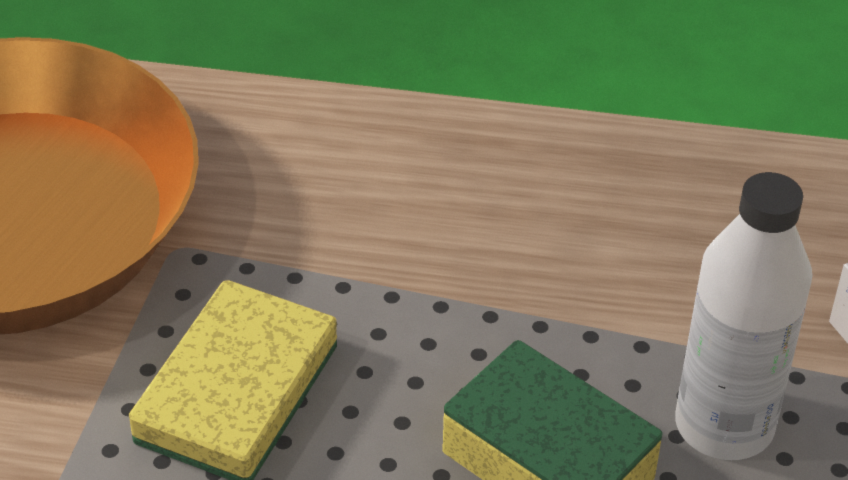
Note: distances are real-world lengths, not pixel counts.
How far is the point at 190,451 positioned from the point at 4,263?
0.195 meters

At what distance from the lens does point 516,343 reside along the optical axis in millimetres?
1043

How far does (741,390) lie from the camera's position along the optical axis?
997mm

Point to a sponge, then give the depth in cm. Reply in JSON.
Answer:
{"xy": [544, 425], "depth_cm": 100.4}

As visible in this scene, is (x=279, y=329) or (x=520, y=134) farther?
(x=520, y=134)

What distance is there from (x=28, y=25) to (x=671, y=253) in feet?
4.946

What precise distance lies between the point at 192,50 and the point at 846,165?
1.372 meters

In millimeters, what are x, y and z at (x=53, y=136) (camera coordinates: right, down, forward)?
(-238, -67, 1209)

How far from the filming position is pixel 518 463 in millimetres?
991

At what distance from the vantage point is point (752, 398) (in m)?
1.002

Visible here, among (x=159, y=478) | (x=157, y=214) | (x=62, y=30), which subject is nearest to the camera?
(x=159, y=478)

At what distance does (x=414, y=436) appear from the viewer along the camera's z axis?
1.049 m

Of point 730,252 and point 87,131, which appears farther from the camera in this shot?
point 87,131

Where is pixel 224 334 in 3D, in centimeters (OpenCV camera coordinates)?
(-11.3, 5.4, 106.6)

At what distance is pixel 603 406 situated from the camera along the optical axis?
3.324ft

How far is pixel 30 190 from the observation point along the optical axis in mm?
1175

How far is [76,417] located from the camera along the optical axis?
3.462 ft

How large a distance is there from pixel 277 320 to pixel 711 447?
255 millimetres
